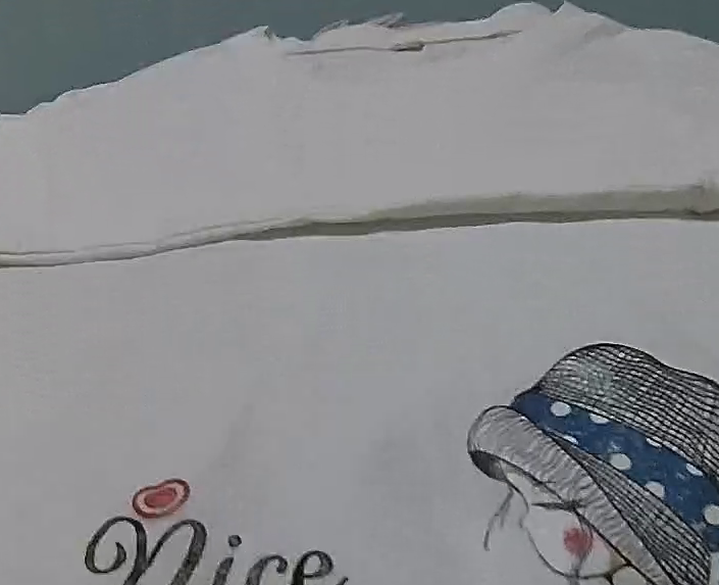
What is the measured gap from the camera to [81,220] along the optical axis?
299mm

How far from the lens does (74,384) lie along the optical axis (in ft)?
0.70

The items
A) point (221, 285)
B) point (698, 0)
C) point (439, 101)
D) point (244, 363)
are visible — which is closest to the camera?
point (244, 363)

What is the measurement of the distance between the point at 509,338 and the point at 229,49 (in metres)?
0.32

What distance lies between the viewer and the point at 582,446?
161mm

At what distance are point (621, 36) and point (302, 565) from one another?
1.054ft

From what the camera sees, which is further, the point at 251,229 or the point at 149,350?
the point at 251,229

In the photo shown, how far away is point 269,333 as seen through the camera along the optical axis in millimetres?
214

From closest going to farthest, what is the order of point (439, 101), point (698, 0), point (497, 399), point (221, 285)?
point (497, 399) < point (221, 285) < point (439, 101) < point (698, 0)

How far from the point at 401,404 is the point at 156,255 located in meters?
0.12

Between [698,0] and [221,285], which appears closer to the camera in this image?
[221,285]

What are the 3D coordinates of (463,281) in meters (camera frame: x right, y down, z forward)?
(0.029, -0.003, 0.216)

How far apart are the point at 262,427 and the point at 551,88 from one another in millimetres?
205

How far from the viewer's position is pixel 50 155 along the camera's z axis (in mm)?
370

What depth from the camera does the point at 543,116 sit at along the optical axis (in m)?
0.29

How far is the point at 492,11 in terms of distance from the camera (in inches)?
16.95

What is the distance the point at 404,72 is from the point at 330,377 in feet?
0.69

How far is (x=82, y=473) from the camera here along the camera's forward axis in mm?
186

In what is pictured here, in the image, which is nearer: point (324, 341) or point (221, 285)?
point (324, 341)

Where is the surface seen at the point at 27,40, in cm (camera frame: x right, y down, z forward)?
(-32.0, -24.9, 65.0)

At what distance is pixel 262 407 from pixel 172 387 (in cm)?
3.0

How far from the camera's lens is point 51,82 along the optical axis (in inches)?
19.58

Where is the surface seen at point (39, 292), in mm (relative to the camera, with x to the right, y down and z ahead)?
(-118, -5, 263)
